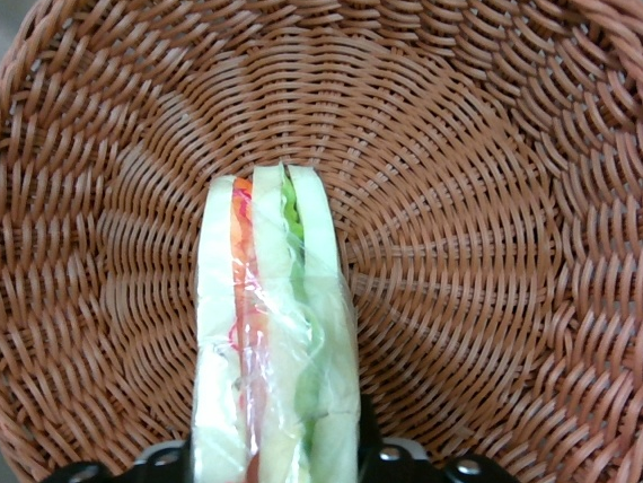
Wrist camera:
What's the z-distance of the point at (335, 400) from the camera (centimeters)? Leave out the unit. 12.6
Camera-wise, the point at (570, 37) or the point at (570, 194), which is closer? point at (570, 37)
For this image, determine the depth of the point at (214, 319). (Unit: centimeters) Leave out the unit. 13.6
